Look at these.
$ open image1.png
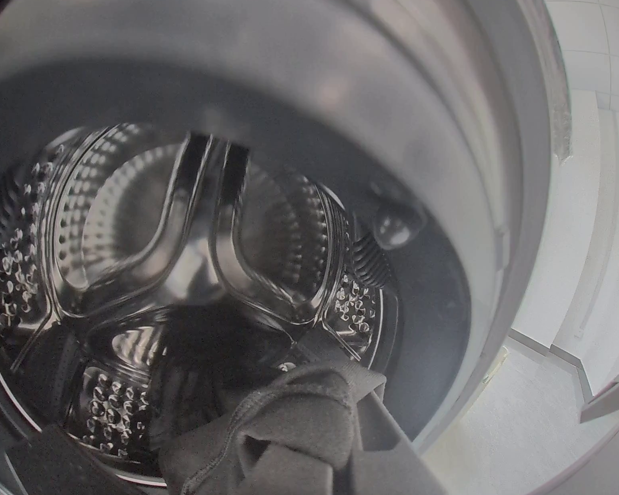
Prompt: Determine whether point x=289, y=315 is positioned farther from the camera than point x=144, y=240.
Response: yes

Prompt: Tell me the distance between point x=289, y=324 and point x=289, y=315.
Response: Approximately 0.7 inches.

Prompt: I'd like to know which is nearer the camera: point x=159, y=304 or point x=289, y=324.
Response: Point x=159, y=304 is nearer the lens.

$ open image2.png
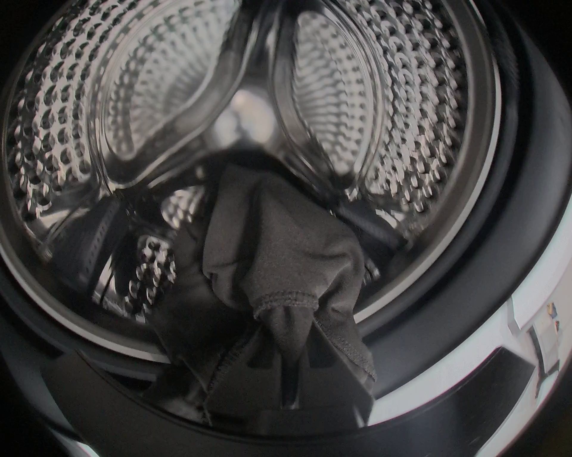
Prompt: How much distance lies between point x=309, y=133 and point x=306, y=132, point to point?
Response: Just about 0.3 inches.

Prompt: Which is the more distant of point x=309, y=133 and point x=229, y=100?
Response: Looks like point x=309, y=133.

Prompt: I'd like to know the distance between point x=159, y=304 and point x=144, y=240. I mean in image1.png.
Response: I'd say 3.5 inches.

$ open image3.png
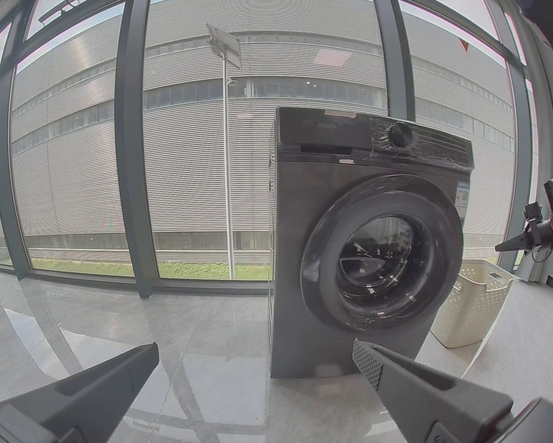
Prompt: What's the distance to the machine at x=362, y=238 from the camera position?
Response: 20.8 inches.

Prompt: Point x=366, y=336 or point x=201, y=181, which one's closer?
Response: Point x=366, y=336.

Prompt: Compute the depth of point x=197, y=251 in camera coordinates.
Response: About 45.7 inches from the camera.

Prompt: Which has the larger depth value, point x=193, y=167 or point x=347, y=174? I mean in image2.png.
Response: Point x=347, y=174, it's more distant.

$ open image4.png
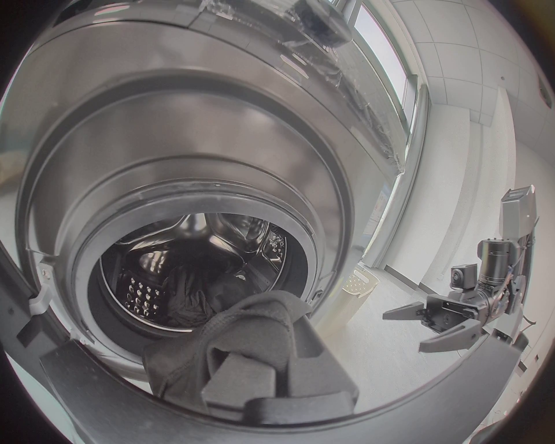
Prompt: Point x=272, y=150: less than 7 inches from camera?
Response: yes

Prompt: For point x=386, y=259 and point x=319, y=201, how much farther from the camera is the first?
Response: Roughly 68.7 inches.

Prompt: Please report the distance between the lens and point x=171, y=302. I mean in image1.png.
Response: Around 10.2 inches.

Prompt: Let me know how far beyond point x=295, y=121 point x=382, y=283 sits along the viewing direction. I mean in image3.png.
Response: It's 7.0 inches farther away.

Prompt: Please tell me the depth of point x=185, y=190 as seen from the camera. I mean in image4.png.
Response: Roughly 3.5 inches from the viewpoint.

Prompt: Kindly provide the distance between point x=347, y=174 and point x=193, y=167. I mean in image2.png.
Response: They're about 10.6 inches apart.

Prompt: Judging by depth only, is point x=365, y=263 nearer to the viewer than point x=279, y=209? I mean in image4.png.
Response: no

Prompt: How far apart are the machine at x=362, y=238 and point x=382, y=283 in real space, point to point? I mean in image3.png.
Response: The distance is about 7.9 inches.

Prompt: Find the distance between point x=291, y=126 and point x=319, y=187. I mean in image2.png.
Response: That's roughly 4.6 inches.

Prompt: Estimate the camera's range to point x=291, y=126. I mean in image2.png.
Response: Point x=291, y=126 sits about 7.2 inches away.

